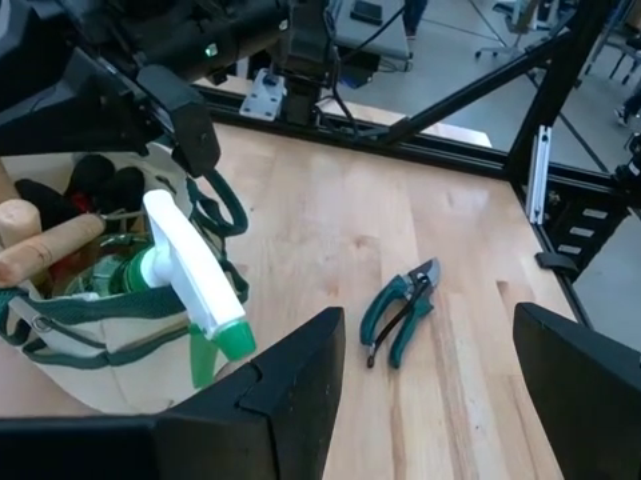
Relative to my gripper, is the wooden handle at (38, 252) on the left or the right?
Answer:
left
